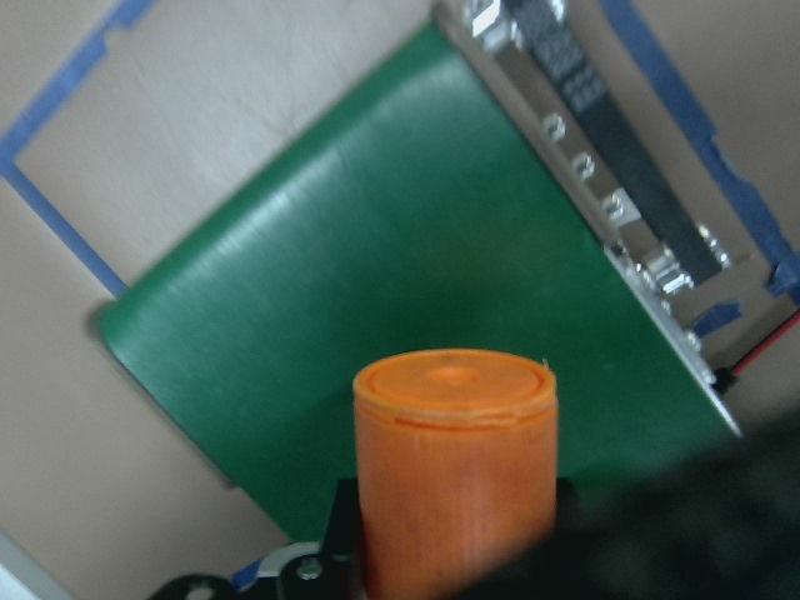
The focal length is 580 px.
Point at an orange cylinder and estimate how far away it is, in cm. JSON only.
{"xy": [456, 434], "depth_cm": 11.6}
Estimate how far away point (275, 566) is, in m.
0.121
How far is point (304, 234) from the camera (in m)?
0.161
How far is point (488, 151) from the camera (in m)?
0.146
